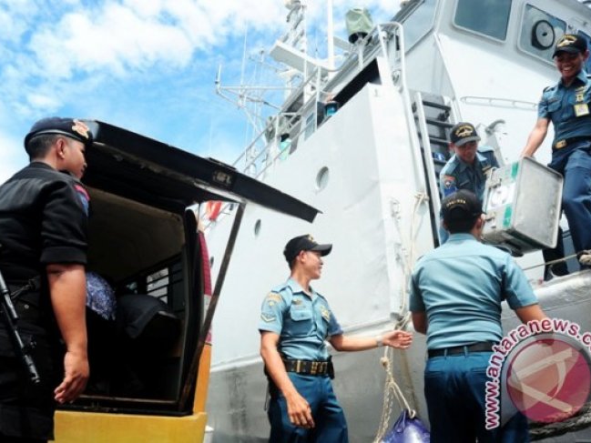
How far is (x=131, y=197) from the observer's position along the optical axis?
3714 mm

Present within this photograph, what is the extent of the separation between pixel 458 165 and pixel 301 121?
306cm

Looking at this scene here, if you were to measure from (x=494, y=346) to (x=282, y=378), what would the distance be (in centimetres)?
100

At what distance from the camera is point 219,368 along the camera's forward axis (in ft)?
19.4

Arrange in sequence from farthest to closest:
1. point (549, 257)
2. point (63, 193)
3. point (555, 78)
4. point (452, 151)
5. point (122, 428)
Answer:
1. point (555, 78)
2. point (452, 151)
3. point (549, 257)
4. point (122, 428)
5. point (63, 193)

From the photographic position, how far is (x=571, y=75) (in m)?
3.56

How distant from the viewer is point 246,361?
5.48m

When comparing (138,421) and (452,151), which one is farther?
(452,151)

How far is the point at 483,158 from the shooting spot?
13.7ft

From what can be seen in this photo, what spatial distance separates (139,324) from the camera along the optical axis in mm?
3337

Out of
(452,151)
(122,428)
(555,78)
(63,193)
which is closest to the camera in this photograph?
(63,193)

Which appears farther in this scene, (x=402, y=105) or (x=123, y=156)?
(x=402, y=105)

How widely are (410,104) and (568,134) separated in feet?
5.07

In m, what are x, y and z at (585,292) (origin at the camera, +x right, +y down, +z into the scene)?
(1.35, 0.33, 2.78)

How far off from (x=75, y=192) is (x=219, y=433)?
4.30m

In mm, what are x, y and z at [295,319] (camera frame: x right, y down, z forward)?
(0, 511, 3048)

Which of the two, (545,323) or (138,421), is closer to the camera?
(545,323)

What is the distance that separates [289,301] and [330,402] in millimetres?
549

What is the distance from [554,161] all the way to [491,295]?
158 centimetres

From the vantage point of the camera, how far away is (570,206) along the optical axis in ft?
10.6

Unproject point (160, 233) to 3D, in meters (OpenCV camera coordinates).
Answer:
(-0.95, 0.08, 4.10)

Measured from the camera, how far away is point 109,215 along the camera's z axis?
4157 millimetres

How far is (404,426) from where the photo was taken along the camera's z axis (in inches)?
131
